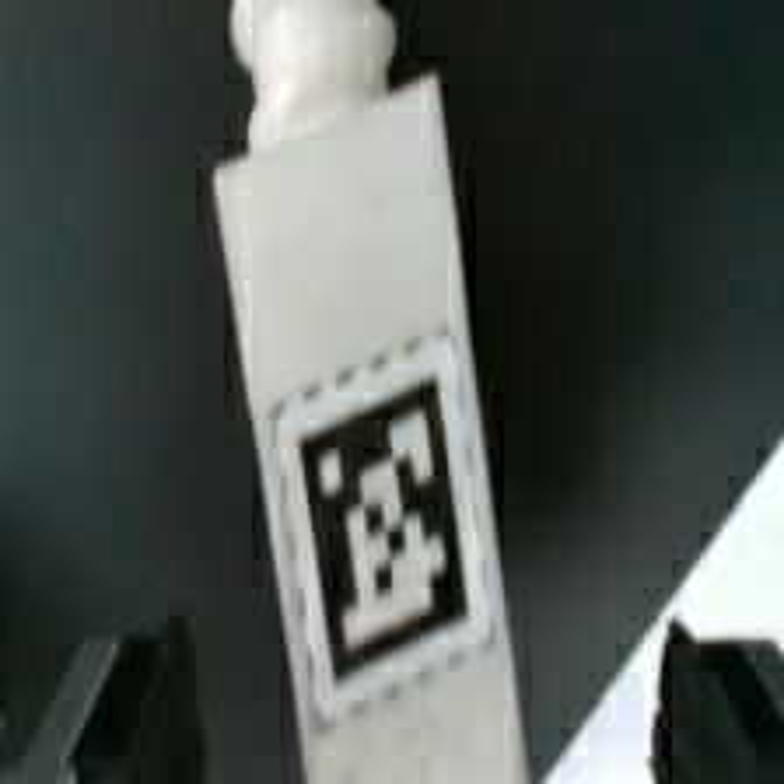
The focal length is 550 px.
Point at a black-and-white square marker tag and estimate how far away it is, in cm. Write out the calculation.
Pixel: (379, 484)
Opposite edges: (292, 538), (473, 518)
Span in pixels = √((473 − 292)² + (538 − 518)²) = 182 px
Actual span ≈ 2.5 cm
Depth = focal length × actual span ÷ span in pixels = 550 × 2.5 ÷ 182 = 7.6 cm
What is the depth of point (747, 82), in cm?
10.7
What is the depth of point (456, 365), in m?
0.076
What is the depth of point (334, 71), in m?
0.076
